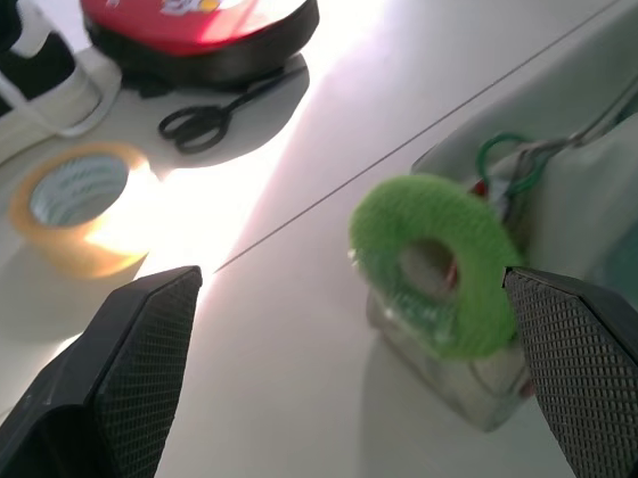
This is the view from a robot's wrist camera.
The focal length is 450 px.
[request] would the tape roll at <84, 207> be more than 57 mm across
(Y/N)
[reply] Y
